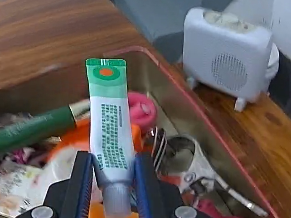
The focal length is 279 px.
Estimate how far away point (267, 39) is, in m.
0.564
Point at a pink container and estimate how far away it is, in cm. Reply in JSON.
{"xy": [208, 127], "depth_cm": 18.5}
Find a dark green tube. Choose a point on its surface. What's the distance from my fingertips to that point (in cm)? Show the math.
Where the fingertips would meet: at (113, 165), depth ≈ 12.9 cm
Dark green tube: at (22, 134), depth ≈ 19.6 cm
Forward = object depth − fingertip depth = 19.6 − 12.9 = 6.7 cm
Right of the fingertips ≈ -6.6 cm
Down from the fingertips ≈ -0.4 cm
Straight-line distance = √(forward² + right² + down²) = √(6.7² + (-6.6)² + (-0.4)²) = 9.4 cm
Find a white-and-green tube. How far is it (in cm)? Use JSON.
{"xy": [111, 125], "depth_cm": 12.9}
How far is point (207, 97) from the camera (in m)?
0.749
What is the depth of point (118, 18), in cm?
49.8
